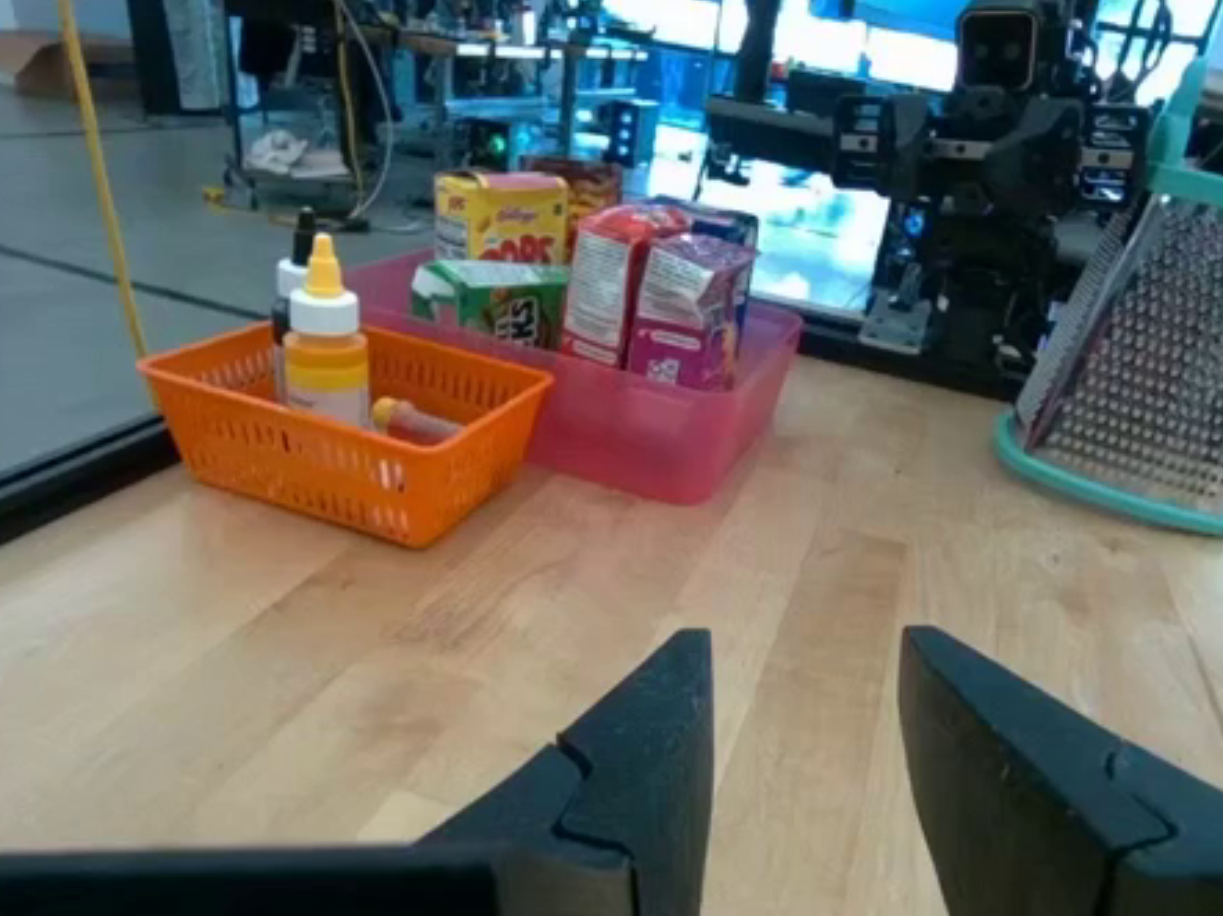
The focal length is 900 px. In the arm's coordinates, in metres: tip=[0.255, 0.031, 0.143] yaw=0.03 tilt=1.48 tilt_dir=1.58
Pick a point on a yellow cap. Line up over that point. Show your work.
Yellow cap: pixel (319, 269)
Going straight down, the gripper lands: below the picture
Gap right in the picture ≈ -0.174 m
Gap up in the picture ≈ 0.291 m
Picture right, in the arm's axes = (cos(yaw), sin(yaw)) = (cos(0.03), sin(0.03)) = (1.000, 0.030)
Picture up, in the arm's axes = (-sin(yaw), cos(yaw)) = (-0.030, 1.000)
Move = gap right * picture right + gap up * picture up = -0.174 * (1.000, 0.030) + 0.291 * (-0.030, 1.000) = (-0.183, 0.286) m
New position = tip + move = (0.255, 0.031) + (-0.183, 0.286) = (0.072, 0.317) m
Distance to move = sqrt((-0.183)^2 + 0.286^2) = 0.340 m
Lined up to begin with (within 0.02 m)? 0.340 >= 0.02, so no
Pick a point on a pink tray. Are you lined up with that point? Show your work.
Pink tray: pixel (640, 435)
Going straight down, the gripper lands: below the picture
Gap right in the picture ≈ -0.033 m
Gap up in the picture ≈ 0.352 m
Picture right, in the arm's axes = (cos(yaw), sin(yaw)) = (cos(0.03), sin(0.03)) = (1.000, 0.030)
Picture up, in the arm's axes = (-sin(yaw), cos(yaw)) = (-0.030, 1.000)
Move = gap right * picture right + gap up * picture up = -0.033 * (1.000, 0.030) + 0.352 * (-0.030, 1.000) = (-0.044, 0.351) m
New position = tip + move = (0.255, 0.031) + (-0.044, 0.351) = (0.211, 0.382) m
Distance to move = sqrt((-0.044)^2 + 0.351^2) = 0.354 m
Lined up (within 0.02 m)? 0.354 >= 0.02, so no
